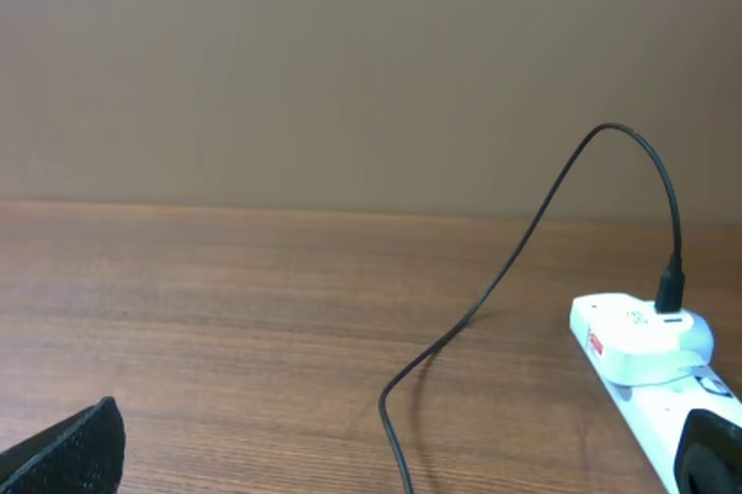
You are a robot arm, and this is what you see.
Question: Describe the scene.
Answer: A brown wood-grain surface sits in front of a plain beige-grey wall. On the right, a white power strip holds a white adapter with a black cable plugged into its top, and the cable arches up and then runs down to the bottom edge. Dark gripper fingers show at the lower left and lower right corners.

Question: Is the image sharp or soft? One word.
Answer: Soft

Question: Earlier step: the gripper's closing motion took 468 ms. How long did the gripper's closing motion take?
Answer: The gripper's closing motion took 468 ms.

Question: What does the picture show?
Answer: A black cable is plugged into a white adapter on a white power strip, resting on a brown wooden surface.

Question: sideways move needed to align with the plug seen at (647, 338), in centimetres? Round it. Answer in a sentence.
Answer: The left-right offset of the plug seen at (647, 338) with respect to the end effector is 14 centimetres to the right.

